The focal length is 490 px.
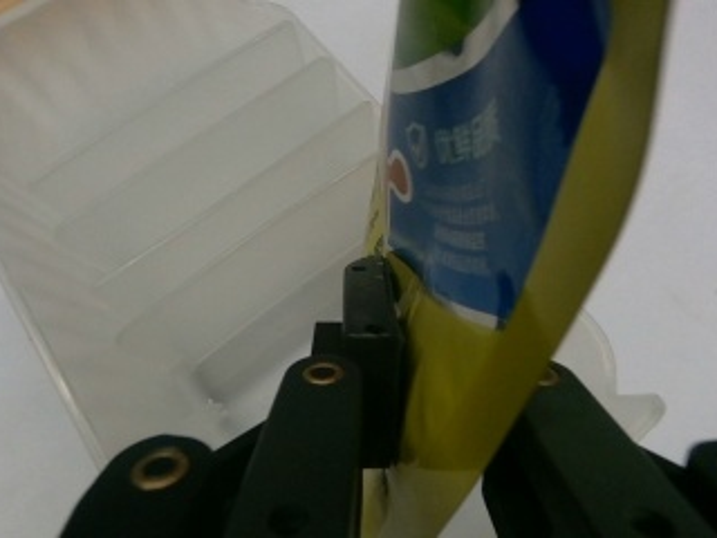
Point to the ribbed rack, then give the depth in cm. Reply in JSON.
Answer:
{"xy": [157, 191], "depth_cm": 23.6}

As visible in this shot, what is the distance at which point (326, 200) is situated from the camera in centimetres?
24.3

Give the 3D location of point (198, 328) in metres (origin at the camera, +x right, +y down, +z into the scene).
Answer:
(-0.074, 0.027, 0.222)

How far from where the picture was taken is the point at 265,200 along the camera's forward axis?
0.24m

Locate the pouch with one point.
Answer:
[489,158]

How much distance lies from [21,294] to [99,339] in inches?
1.28

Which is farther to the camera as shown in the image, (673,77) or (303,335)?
(673,77)

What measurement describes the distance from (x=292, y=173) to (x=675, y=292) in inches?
7.43

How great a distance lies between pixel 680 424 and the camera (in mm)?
203

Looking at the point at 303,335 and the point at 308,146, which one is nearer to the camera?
the point at 303,335

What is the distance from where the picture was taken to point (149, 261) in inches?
8.94

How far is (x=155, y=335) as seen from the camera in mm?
217

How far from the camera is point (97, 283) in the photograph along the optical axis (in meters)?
0.19

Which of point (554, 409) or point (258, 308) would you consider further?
point (258, 308)

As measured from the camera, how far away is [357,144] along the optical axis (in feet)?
0.82

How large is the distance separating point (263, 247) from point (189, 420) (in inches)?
3.33

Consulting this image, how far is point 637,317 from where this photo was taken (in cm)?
21.9

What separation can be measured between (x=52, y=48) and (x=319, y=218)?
0.13 meters

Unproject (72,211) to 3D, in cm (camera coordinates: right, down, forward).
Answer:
(-12.8, -2.6, 21.5)
